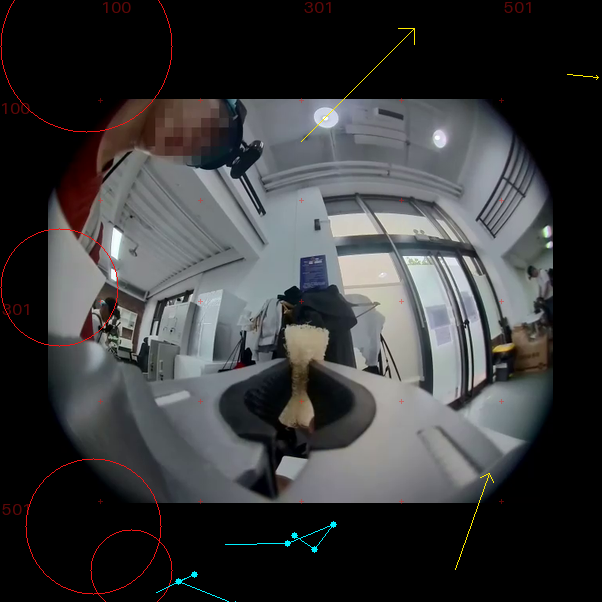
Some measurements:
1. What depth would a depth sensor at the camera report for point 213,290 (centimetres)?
around 160 centimetres
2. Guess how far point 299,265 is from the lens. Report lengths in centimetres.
around 136 centimetres
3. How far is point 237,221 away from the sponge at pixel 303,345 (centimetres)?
around 159 centimetres
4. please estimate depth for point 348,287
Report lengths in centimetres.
around 152 centimetres
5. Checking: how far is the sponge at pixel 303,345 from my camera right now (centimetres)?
around 10 centimetres
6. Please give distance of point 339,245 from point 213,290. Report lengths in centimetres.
around 206 centimetres
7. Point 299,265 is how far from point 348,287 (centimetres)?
around 73 centimetres
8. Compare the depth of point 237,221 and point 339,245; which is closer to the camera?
point 237,221
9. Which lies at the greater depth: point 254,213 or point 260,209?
point 260,209
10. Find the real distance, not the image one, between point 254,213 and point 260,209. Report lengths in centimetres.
around 95 centimetres
